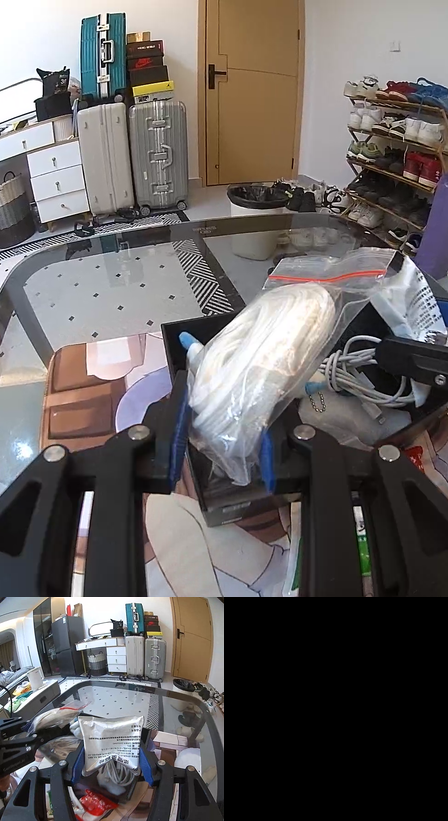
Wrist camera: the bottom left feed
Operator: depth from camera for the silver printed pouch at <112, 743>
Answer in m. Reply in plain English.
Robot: The silver printed pouch at <112, 743> sits 0.107m from the camera.
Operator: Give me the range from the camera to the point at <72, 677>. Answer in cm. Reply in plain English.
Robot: Looking through the camera, the point at <72, 677> is about 216.9cm away.
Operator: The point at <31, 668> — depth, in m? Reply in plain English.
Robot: The range from the camera to the point at <31, 668> is 1.484m.
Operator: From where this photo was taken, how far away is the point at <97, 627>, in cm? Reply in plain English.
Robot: The estimated depth of the point at <97, 627> from the camera is 172.5cm.
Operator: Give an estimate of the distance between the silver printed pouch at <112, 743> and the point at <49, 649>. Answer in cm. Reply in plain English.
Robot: A string stretched from the silver printed pouch at <112, 743> to the point at <49, 649> would measure 295.9cm.
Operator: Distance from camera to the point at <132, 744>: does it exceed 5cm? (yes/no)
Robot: yes
